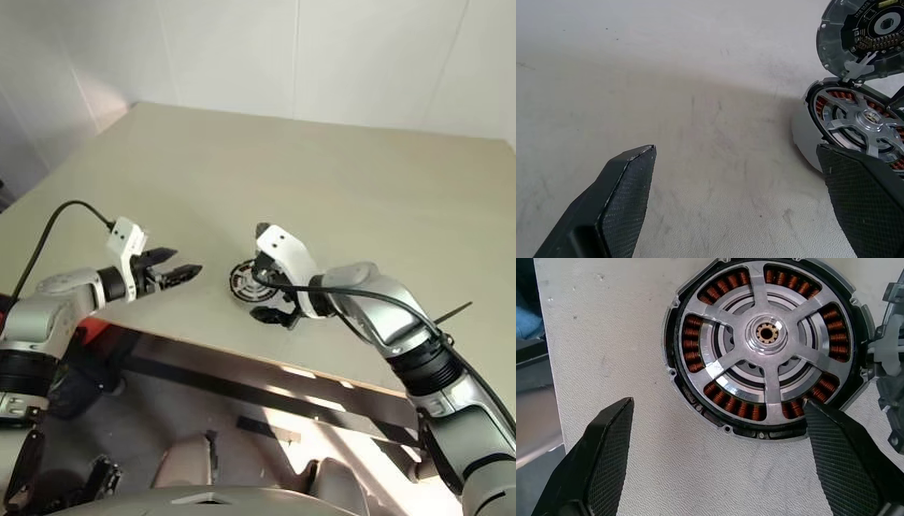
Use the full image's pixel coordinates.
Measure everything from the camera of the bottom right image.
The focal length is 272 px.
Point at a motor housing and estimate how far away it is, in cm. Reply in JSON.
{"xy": [767, 340], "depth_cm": 12.1}
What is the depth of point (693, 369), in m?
0.125
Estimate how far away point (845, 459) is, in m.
0.075
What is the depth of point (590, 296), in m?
0.164
